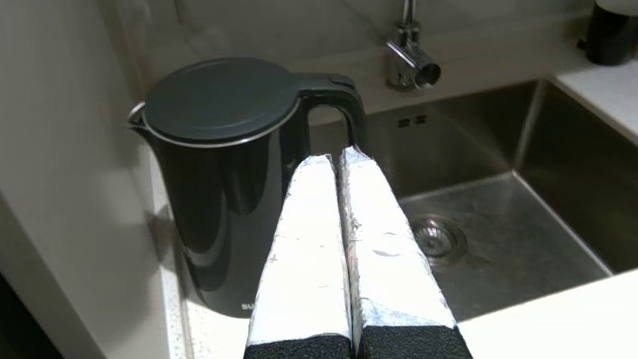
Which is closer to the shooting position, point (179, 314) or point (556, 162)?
point (179, 314)

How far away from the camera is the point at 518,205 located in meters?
0.926

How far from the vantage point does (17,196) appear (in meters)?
0.181

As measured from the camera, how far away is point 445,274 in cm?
82.1

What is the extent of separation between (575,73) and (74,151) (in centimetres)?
83.0

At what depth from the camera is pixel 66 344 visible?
0.226 m

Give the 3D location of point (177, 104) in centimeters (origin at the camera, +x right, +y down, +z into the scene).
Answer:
(-11.4, -6.1, 39.3)

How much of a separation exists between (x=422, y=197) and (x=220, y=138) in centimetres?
64.9

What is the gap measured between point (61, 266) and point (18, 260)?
26 millimetres

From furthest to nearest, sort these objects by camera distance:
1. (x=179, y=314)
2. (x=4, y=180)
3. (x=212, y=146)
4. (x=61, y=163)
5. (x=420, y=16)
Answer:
1. (x=420, y=16)
2. (x=179, y=314)
3. (x=212, y=146)
4. (x=61, y=163)
5. (x=4, y=180)

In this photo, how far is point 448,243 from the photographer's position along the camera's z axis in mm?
867

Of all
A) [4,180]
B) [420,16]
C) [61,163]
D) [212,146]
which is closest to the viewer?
[4,180]

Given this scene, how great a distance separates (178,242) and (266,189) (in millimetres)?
195

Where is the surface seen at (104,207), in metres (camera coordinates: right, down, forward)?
(-0.143, 0.019, 0.321)

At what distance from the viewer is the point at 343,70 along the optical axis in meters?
0.846

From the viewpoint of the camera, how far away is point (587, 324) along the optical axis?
492mm

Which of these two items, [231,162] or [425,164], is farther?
[425,164]

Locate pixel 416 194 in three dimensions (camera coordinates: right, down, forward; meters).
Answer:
(0.183, 0.027, 0.945)

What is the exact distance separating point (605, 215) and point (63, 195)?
0.809m

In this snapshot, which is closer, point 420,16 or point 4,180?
point 4,180

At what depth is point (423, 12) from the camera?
83.5 centimetres

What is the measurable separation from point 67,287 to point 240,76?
25.1 cm

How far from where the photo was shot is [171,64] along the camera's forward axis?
73.9cm
